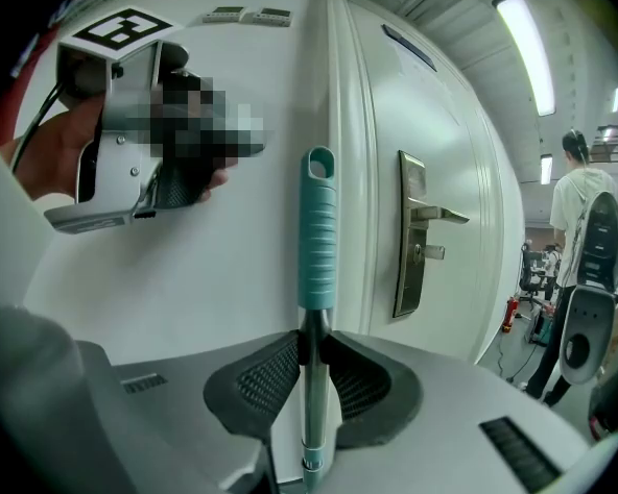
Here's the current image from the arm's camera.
[request] What is the distance between the camera and the teal ribbed grip near (318, 229)?
[reply] 9.6 cm
[request] What is the distance between the camera and the spot at pixel (193, 331)?
[reply] 16.9 cm
[request] What is the distance between the camera and the spot at pixel (418, 237)?
[reply] 27.4 cm
[request] What is the distance between the camera and the spot at pixel (268, 240)?
[reply] 20.0 cm
[request] What is the distance between the camera and the spot at pixel (200, 217)?
[reply] 17.2 cm
[request] What is the distance between the camera and the spot at pixel (210, 222)?
[reply] 17.6 cm
[request] depth of the spot at pixel (244, 295)
[reply] 19.1 cm
